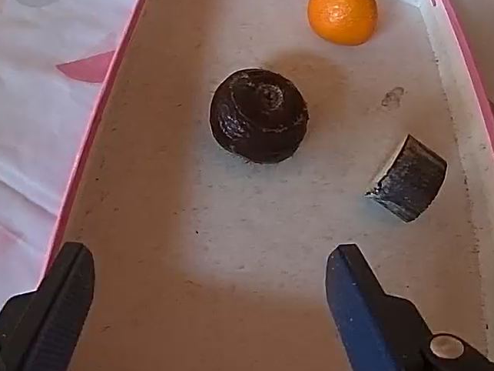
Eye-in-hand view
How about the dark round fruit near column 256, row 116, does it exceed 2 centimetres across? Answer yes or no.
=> Yes.
